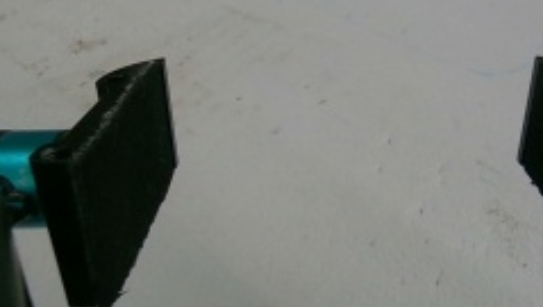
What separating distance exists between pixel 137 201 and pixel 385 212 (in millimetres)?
139

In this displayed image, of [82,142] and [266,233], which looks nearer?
[82,142]

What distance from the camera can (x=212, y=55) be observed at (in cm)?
29.0

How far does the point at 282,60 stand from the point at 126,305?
15.8cm

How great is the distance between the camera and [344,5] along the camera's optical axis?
32.7 centimetres

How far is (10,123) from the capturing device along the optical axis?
254 mm

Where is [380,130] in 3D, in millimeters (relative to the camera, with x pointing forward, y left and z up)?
(245, -55, 12)

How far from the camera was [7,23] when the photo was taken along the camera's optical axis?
0.32 metres

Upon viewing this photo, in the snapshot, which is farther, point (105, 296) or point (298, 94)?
point (298, 94)

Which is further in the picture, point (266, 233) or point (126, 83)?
point (266, 233)

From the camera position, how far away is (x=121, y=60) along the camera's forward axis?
0.946 feet

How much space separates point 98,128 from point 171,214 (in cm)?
13.8

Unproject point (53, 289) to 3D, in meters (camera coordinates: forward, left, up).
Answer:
(0.193, 0.080, -0.050)

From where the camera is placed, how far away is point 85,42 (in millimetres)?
302

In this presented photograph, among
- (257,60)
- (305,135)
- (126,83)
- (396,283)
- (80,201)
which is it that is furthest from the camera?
(257,60)

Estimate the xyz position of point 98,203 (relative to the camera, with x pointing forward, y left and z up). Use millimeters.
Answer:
(79, 26, -8)

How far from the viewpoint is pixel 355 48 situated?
293 mm

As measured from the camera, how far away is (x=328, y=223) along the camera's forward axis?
0.21 meters

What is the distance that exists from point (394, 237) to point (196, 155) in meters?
0.10

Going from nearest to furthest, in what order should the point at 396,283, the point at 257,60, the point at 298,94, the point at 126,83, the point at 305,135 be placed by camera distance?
the point at 126,83, the point at 396,283, the point at 305,135, the point at 298,94, the point at 257,60

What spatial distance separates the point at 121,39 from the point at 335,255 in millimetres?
191

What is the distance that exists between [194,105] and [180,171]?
4.5 centimetres

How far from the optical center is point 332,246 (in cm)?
20.2
